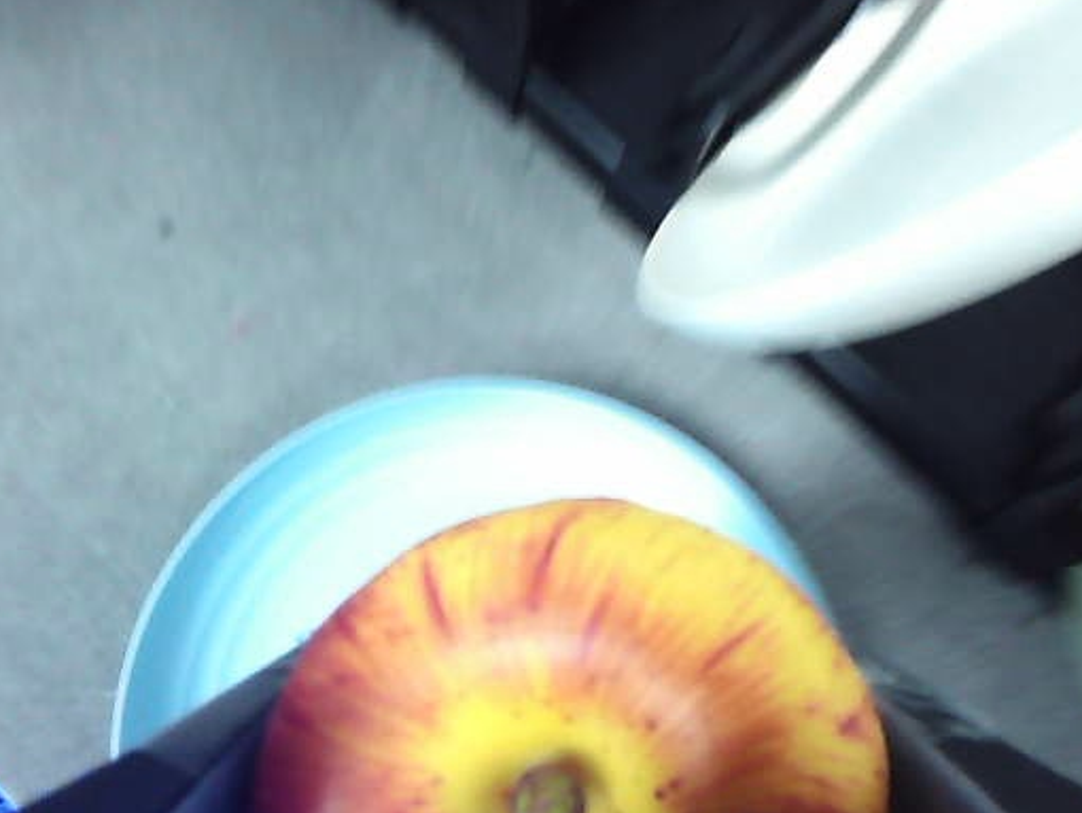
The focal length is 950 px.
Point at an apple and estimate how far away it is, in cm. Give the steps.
Pixel: (582, 705)
Edge pixels: (262, 746), (883, 746)
Apparent span = 883 - 262 = 621 px
True span: about 6.1 cm
Depth = focal length * true span / apparent span = 950 * 6.1 / 621 = 9.3 cm
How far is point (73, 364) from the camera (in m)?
0.303
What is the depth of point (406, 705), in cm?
8.8
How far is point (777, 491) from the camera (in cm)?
30.1
